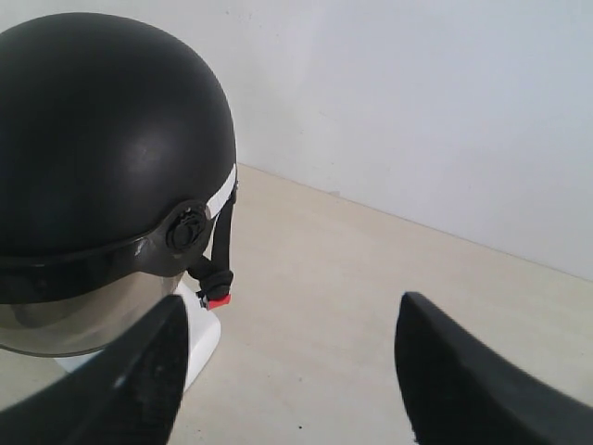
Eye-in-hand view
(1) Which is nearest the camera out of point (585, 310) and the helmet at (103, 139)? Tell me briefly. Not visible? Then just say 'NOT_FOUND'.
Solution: Closer: the helmet at (103, 139)
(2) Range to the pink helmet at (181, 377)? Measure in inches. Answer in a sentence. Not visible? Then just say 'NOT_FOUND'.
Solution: NOT_FOUND
